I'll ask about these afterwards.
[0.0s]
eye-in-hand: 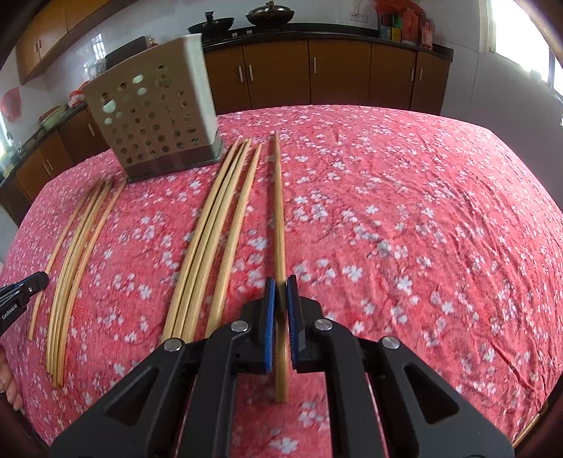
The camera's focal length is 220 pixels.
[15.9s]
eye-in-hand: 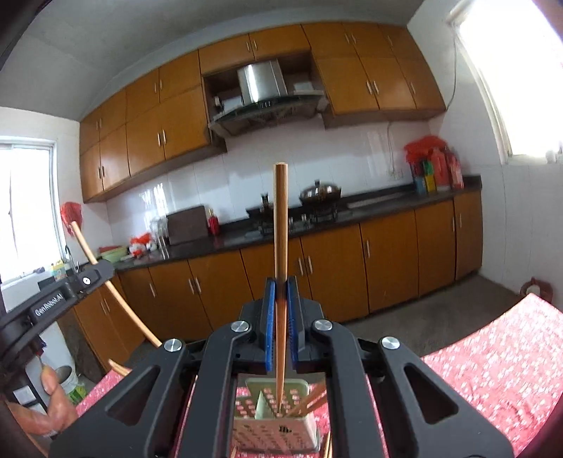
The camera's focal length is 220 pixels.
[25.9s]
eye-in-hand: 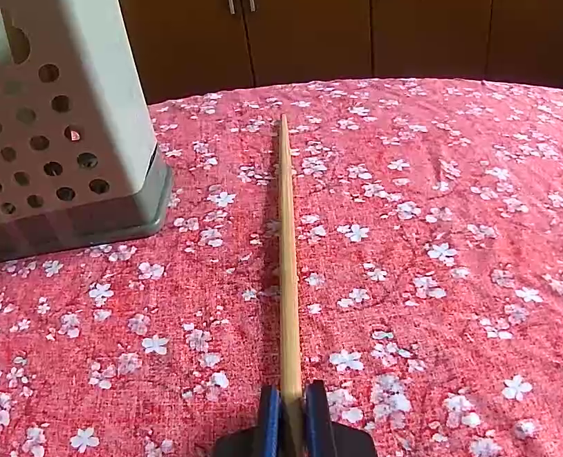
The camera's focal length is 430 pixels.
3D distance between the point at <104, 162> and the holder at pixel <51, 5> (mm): 72
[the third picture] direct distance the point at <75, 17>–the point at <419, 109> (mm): 213
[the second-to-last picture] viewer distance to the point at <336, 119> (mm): 1521
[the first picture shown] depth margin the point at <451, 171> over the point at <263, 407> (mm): 114
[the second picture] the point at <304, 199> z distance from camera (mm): 1512
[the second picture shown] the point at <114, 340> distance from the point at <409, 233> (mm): 2321
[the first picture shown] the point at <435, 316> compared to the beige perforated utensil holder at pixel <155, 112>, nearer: point at <435, 316>
